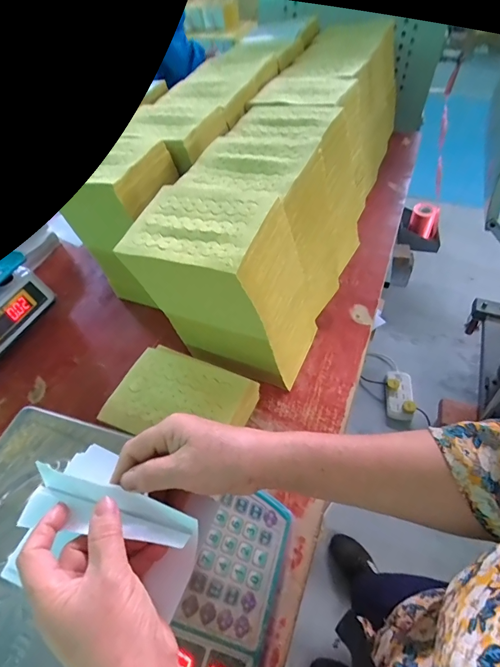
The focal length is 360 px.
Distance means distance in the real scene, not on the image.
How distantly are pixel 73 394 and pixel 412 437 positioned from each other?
0.466 metres

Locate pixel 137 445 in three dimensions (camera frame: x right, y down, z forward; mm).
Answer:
(-93, 93, 296)

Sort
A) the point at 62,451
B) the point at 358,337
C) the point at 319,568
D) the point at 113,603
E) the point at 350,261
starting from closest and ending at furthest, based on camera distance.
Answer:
the point at 113,603 < the point at 62,451 < the point at 358,337 < the point at 350,261 < the point at 319,568

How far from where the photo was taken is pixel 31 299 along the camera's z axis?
60.5 cm

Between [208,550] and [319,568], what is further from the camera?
[319,568]

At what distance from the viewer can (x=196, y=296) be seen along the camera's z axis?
1.351ft

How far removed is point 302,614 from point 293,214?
1.117 m

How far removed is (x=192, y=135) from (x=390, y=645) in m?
0.644

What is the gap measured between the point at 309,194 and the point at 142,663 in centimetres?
45.9

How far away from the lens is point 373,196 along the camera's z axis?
0.750 m

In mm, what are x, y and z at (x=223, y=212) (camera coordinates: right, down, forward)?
(-29, -133, 392)

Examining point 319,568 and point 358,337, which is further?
point 319,568

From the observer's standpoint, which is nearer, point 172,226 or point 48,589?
point 48,589

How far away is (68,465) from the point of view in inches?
14.11

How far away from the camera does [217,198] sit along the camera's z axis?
0.407 meters

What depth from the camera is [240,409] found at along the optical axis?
1.414 feet

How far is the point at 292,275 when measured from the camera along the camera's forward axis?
462 millimetres

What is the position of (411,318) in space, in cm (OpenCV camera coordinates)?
(75.5, -7.0, 166.2)

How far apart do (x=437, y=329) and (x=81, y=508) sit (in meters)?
1.657

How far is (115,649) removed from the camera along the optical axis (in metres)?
0.207

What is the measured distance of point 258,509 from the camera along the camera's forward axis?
0.367 m

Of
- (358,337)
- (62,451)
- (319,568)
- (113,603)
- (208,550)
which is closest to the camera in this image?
(113,603)

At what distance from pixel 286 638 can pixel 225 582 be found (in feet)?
0.290
